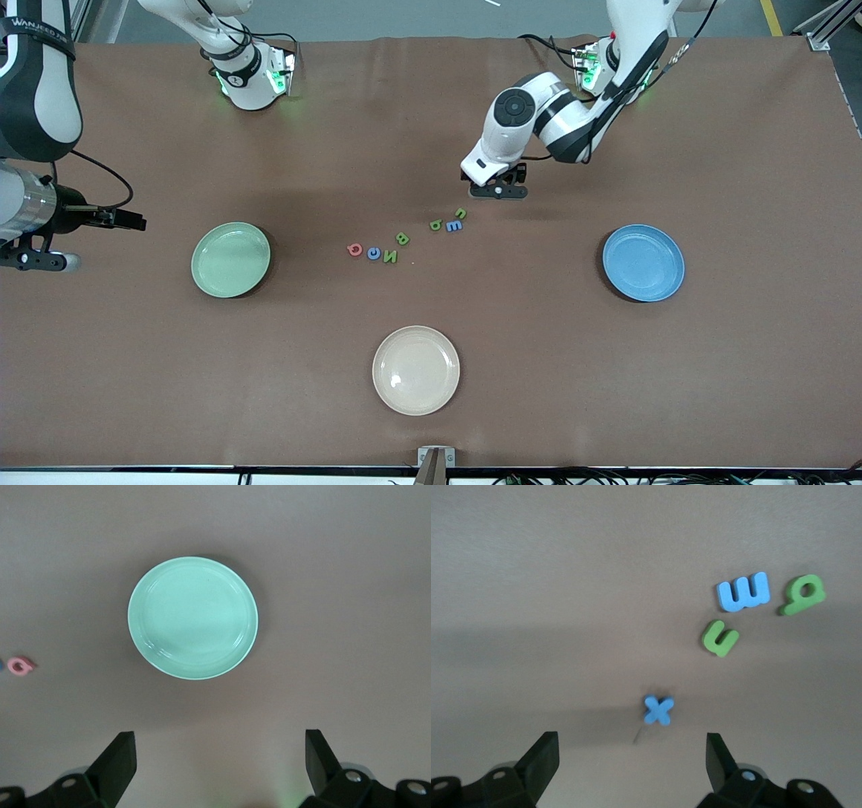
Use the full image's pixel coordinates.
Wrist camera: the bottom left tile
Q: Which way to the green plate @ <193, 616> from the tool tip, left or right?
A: left
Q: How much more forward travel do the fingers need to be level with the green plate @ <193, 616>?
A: roughly 30.4 centimeters
